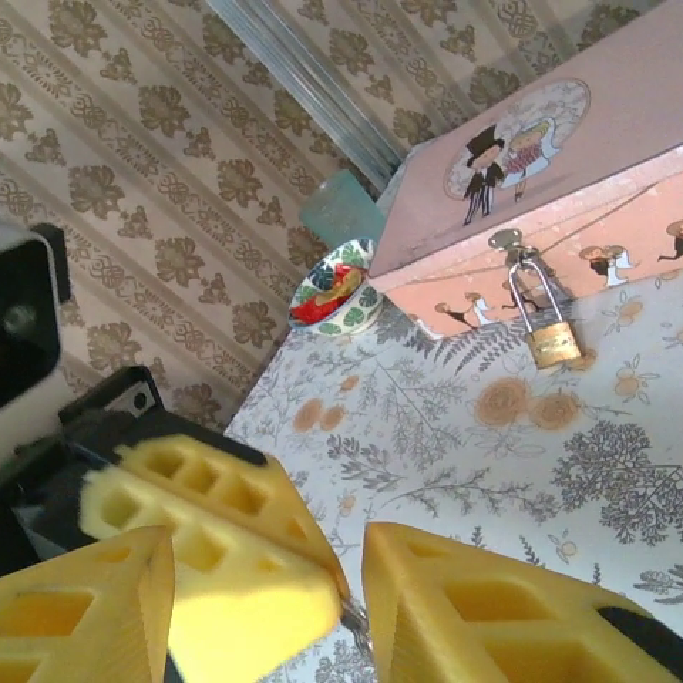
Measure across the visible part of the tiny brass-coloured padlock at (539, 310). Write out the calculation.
Actual size ≈ 7.3 cm
Opposite edges: (519, 260), (560, 362)
Apparent size = √((560 − 519)² + (362 − 260)²) = 110 px
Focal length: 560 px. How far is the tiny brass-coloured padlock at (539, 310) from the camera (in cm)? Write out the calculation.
Distance = focal length × actual size / apparent size = 560 × 7.3 / 110 = 37.2 cm
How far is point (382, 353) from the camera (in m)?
0.531
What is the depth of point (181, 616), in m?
0.111
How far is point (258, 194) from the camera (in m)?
0.782
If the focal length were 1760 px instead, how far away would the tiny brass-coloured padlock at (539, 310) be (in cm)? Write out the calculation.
Distance = focal length × actual size / apparent size = 1760 × 7.3 / 110 = 116.8 cm
